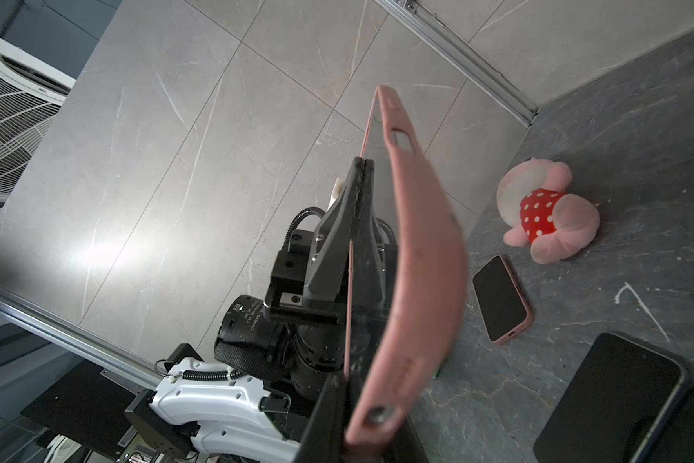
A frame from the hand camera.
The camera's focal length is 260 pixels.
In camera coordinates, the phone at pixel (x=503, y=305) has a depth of forty-one centimetres.
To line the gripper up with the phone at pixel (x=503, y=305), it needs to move twenty-two centimetres right.
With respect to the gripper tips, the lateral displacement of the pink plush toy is twenty-four centimetres right.
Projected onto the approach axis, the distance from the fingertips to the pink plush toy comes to twenty-five centimetres.
